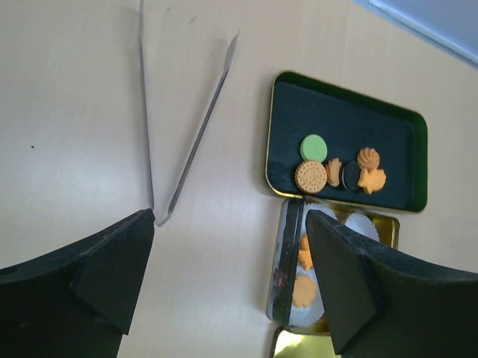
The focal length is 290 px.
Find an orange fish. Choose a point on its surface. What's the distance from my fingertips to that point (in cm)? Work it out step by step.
Where the fingertips would meet: pixel (229, 215), depth ≈ 14.9 cm
Orange fish: pixel (372, 179), depth ≈ 45.4 cm
Forward = object depth - fingertip depth = 45.4 - 14.9 = 30.5 cm
Right of the fingertips ≈ 21.1 cm
Down from the fingertips ≈ -2.2 cm
Straight-line distance = sqrt(forward^2 + right^2 + down^2) = sqrt(30.5^2 + 21.1^2 + (-2.2)^2) = 37.2 cm
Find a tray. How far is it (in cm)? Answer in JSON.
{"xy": [352, 121], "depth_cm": 48.2}
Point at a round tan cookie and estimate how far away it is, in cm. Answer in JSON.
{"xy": [311, 174], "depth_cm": 42.0}
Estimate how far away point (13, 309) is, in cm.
6.0
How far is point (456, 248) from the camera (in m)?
0.546
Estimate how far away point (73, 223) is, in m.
0.322
